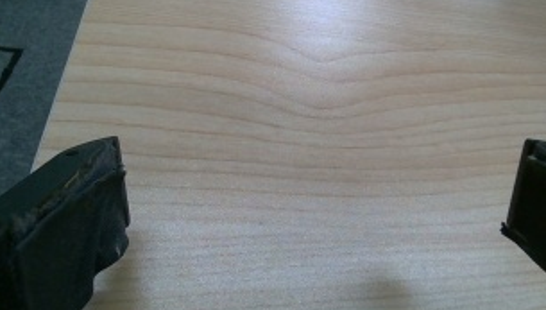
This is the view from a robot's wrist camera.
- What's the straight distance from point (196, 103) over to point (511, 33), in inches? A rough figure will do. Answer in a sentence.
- Point (196, 103) and point (511, 33) are 7 inches apart.
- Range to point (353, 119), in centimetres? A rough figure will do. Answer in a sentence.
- Measured from the camera, point (353, 119) is 14 centimetres away.
